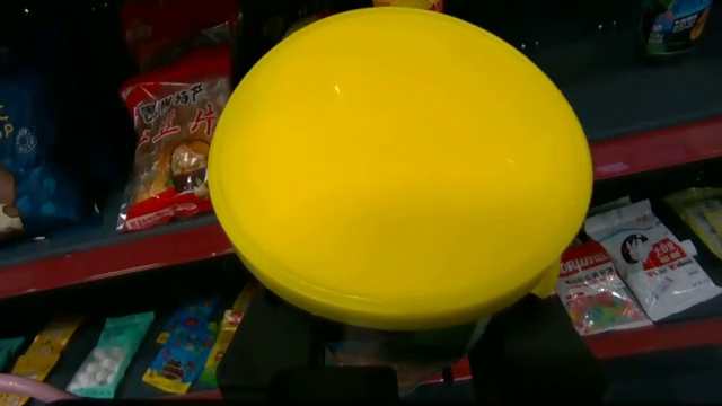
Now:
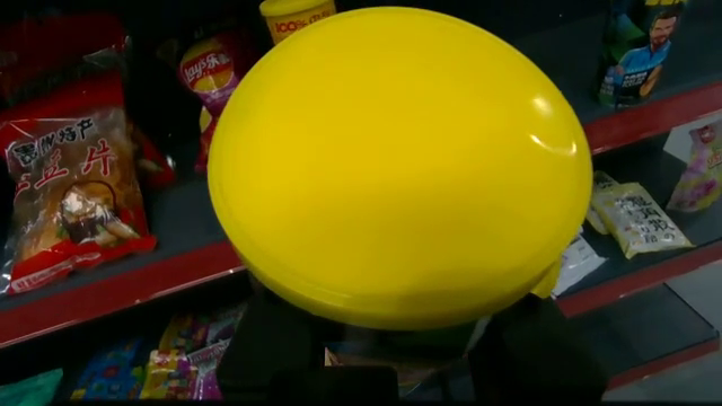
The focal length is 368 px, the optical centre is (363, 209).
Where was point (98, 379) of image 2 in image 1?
[180, 327]
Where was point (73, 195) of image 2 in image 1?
[181, 151]
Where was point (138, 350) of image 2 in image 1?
[215, 307]
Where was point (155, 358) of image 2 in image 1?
[228, 317]
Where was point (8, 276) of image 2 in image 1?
[124, 216]
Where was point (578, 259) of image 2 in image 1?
[686, 285]
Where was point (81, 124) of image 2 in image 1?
[194, 89]
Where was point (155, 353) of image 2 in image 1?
[228, 313]
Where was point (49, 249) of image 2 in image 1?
[156, 196]
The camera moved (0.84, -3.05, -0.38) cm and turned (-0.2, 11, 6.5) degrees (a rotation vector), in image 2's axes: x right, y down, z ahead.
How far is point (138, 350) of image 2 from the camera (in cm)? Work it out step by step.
In image 1: (215, 307)
Lens distortion: small
With the camera's turn undone = (215, 307) rotated by (0.2, -11, -6.5) degrees = (139, 337)
Disparity in y = 337 − 350 = -13 px
Pixels from centre = 337 − 209 = 128 px
Depth = (focal length × move down − pixels from centre × move ahead) ÷ disparity = (368 × (-3.05) − 128 × (-0.38)) ÷ (-13) = (-1122.4 − (-48.64)) ÷ (-13) = -1073.76 ÷ (-13) = 82.6 cm
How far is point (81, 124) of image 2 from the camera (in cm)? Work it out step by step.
In image 1: (194, 89)
Lens distortion: small
With the camera's turn undone = (194, 89) rotated by (0.2, -11, -6.5) degrees = (84, 99)
Disparity in y = 99 − 124 = -25 px
Pixels from centre = 99 − 209 = -110 px
Depth = (focal length × move down − pixels from centre × move ahead) ÷ disparity = (368 × (-3.05) − (-110) × (-0.38)) ÷ (-25) = (-1122.4 − 41.8) ÷ (-25) = -1164.2 ÷ (-25) = 46.6 cm
